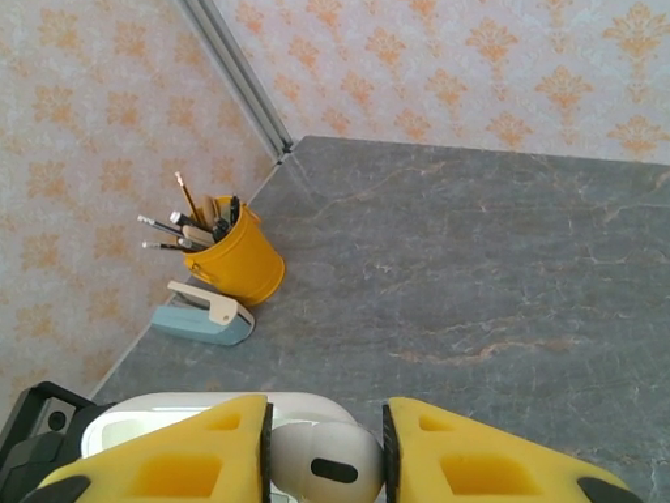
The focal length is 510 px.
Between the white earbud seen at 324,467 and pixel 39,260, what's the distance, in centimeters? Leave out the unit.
69.7
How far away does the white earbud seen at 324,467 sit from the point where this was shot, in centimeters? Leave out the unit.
8.6
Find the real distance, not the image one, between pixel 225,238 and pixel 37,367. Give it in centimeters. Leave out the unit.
34.3
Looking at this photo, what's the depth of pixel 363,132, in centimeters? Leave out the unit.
79.9
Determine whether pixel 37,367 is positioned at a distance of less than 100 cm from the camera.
yes
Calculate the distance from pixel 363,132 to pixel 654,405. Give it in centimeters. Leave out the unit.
53.9
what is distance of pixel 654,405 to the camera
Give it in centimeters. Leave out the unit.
41.2
